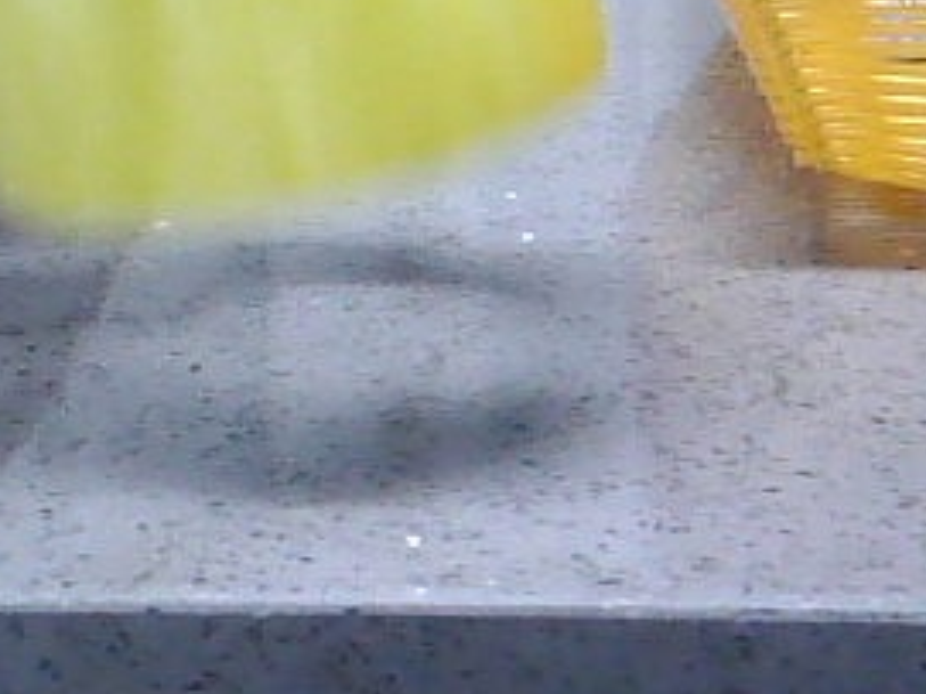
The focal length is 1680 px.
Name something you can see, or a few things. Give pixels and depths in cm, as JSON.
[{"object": "yellow transparent tape roll", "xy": [193, 46], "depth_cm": 23.2}]
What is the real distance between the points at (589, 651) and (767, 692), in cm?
2.8
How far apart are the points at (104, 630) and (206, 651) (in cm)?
1.6
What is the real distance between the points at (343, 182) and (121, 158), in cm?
3.2
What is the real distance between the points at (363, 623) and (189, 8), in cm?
9.3
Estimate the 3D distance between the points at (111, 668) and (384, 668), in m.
0.042
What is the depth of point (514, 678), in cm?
25.5
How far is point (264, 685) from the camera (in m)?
0.256
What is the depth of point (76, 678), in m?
0.256
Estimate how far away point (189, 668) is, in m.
0.255
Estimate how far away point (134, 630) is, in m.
0.253
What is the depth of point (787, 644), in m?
0.251
